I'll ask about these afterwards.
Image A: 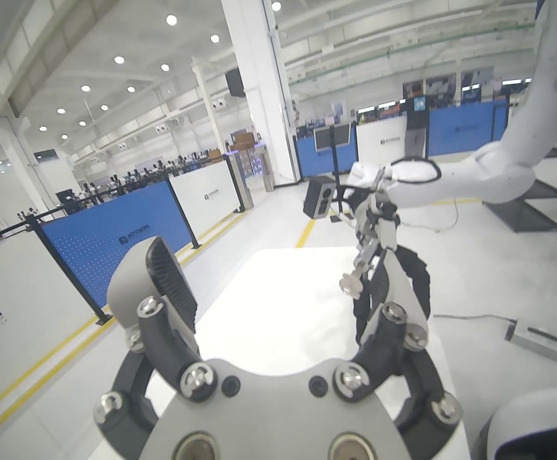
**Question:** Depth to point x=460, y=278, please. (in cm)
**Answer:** 141 centimetres.

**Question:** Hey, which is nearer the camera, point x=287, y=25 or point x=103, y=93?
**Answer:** Point x=287, y=25.

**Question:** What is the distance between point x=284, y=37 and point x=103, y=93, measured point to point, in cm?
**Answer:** 478 centimetres.

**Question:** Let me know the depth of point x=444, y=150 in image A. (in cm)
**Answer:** 348 centimetres.

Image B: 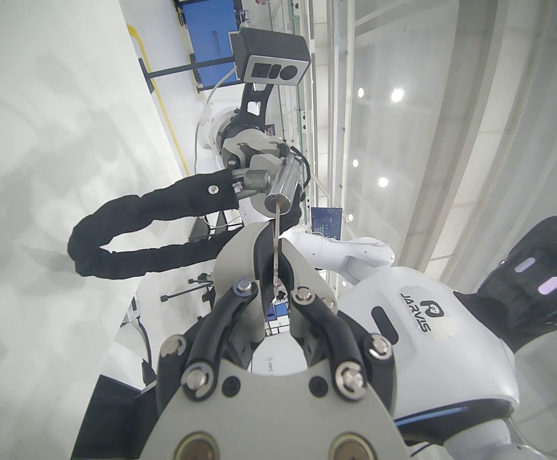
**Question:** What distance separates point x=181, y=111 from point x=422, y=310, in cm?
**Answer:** 347 centimetres.

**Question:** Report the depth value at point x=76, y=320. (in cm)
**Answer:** 22 centimetres.

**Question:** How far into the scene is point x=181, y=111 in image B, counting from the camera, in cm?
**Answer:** 280 centimetres.

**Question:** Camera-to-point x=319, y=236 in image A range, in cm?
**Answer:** 247 centimetres.

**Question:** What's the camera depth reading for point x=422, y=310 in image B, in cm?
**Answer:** 32 centimetres.

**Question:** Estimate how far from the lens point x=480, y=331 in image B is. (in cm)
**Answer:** 31 centimetres.

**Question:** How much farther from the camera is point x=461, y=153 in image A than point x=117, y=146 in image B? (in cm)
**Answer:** 307 centimetres.

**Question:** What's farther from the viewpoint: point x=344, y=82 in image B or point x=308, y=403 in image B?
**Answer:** Point x=344, y=82 in image B.

